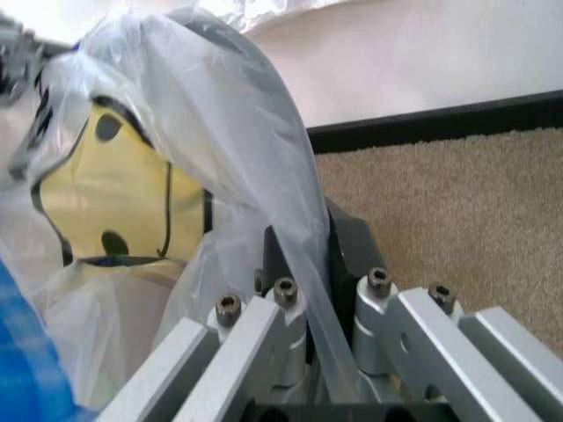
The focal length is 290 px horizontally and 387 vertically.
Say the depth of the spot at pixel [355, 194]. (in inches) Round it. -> I'd say 20 in.
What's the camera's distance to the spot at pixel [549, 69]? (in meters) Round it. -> That's 0.38 m.
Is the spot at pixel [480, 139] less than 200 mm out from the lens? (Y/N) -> N
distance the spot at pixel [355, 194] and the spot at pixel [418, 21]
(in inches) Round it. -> roughly 8 in
